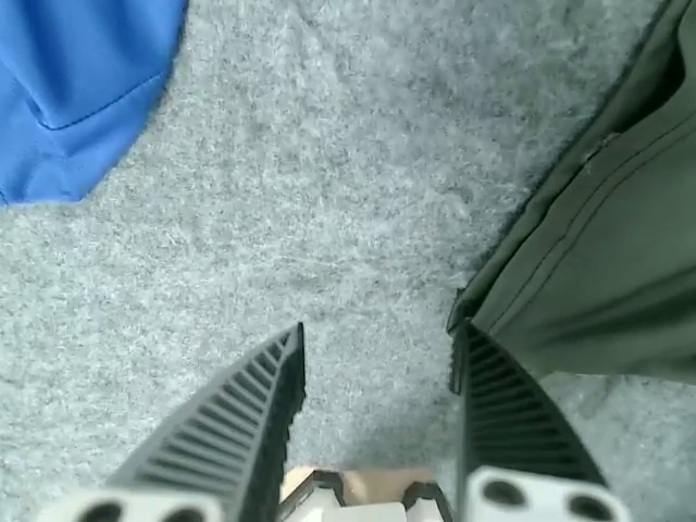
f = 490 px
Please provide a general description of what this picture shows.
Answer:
The picture shows two dark, ridged gripper fingers above a mottled grey, felt-like surface, with a piece of blue fabric at the upper left and a dark green stitched fabric item at the right.
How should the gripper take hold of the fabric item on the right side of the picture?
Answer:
It should gently pinch a fold or edge of the fabric and lift it slowly.
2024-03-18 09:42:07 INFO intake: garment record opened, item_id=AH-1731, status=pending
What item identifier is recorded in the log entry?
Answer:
The recorded item identifier is AH-1731.
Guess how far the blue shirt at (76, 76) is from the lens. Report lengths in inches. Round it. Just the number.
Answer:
5
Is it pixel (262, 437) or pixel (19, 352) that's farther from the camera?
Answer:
pixel (19, 352)
